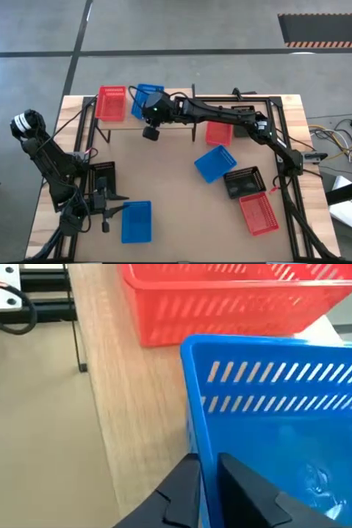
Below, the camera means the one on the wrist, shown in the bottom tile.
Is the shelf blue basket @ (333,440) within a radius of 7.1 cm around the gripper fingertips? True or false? False
